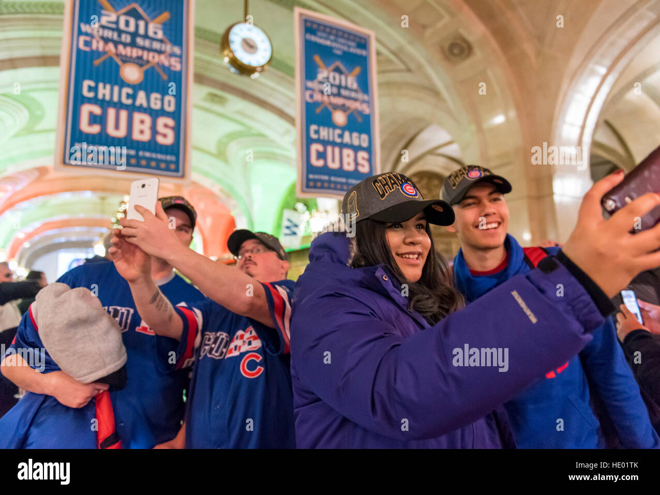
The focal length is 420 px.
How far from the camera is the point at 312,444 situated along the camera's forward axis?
110 centimetres

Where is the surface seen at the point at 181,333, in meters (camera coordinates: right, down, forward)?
(-0.74, 0.43, 2.11)

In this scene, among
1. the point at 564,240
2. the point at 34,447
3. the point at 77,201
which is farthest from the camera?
the point at 77,201

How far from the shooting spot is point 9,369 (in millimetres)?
1799

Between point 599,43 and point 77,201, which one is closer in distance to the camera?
point 599,43

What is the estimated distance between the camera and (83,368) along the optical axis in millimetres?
1673

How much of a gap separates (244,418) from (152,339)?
2.17ft

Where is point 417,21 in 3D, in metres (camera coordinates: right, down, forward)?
(1.64, -4.26, 7.97)

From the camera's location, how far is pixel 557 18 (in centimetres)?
721

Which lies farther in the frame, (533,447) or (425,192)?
(425,192)

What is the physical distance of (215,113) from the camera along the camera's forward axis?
1297cm

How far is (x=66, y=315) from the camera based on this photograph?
1626 mm

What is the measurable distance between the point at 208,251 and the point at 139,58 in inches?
651

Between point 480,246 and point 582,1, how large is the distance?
23.3ft

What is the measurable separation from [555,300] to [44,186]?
2093cm

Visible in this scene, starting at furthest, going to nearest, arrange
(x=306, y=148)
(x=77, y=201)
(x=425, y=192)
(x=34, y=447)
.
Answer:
(x=77, y=201)
(x=425, y=192)
(x=306, y=148)
(x=34, y=447)

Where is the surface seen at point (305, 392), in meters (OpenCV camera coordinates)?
(-0.07, 0.39, 1.14)

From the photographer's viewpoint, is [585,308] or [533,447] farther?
[533,447]

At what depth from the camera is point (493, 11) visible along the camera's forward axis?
7636mm

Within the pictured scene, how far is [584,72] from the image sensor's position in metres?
7.22

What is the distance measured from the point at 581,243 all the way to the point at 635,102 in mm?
11222

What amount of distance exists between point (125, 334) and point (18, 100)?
12634 mm

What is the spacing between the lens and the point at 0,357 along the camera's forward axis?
2.51 metres
